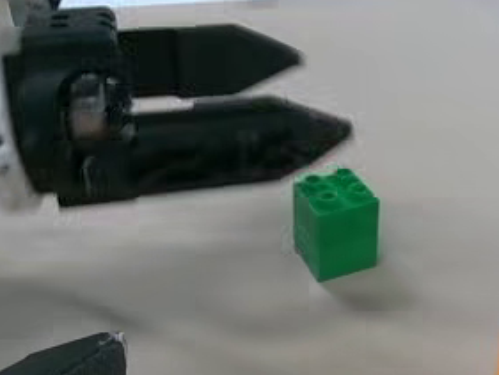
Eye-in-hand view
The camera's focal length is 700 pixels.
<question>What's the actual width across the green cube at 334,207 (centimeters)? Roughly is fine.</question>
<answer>4cm</answer>
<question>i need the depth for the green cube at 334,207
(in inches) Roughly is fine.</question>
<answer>12in</answer>
